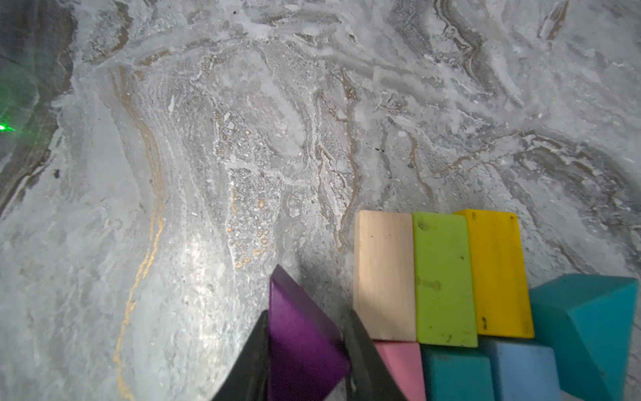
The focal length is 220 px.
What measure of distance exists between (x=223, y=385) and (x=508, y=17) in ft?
0.907

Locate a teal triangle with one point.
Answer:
(586, 323)

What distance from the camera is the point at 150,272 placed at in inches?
4.86

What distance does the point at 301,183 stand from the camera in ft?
0.453

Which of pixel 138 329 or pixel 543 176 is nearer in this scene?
pixel 138 329

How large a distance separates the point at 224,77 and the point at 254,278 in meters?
0.124

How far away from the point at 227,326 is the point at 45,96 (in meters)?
0.180

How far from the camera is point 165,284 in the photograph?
0.122 meters

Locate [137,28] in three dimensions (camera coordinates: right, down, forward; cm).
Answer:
(-12.3, -11.0, 15.9)

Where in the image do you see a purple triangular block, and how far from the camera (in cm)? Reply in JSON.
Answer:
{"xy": [305, 340], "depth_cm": 8.2}

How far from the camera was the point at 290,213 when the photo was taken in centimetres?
13.4

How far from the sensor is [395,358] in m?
0.108

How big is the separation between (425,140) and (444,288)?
0.280ft

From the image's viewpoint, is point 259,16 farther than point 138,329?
Yes

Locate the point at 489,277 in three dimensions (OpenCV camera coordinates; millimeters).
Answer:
(95, 40, 118)

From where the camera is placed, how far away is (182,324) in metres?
0.118

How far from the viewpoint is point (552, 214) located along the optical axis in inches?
5.51

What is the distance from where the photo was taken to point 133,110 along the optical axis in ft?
0.474

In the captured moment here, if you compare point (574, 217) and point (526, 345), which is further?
point (574, 217)
